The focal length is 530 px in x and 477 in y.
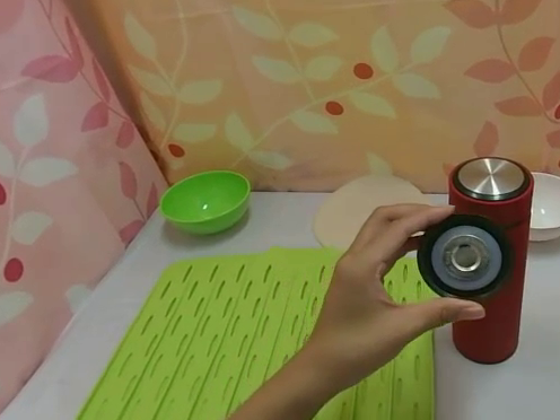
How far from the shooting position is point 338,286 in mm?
327

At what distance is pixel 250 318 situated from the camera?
60.7 cm

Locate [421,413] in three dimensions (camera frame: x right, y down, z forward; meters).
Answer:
(0.124, 0.198, 0.474)

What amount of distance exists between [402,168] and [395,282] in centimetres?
35.4

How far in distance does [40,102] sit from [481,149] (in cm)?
49.2

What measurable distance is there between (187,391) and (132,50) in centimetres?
41.9

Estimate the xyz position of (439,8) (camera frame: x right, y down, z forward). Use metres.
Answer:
(0.167, -0.239, 0.526)

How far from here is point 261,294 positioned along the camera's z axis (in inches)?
24.79

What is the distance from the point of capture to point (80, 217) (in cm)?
64.8

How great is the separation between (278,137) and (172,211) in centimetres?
17.6

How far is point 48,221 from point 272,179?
28.9 centimetres

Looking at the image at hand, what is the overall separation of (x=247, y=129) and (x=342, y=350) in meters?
0.456

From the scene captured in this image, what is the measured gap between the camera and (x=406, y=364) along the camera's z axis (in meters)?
0.515

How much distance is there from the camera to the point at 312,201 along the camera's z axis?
2.410ft

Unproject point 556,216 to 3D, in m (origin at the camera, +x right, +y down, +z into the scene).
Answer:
(0.356, 0.014, 0.640)

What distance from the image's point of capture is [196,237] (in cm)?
72.2

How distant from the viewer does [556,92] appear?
1.819 feet

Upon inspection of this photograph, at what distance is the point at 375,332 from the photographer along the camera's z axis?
318mm
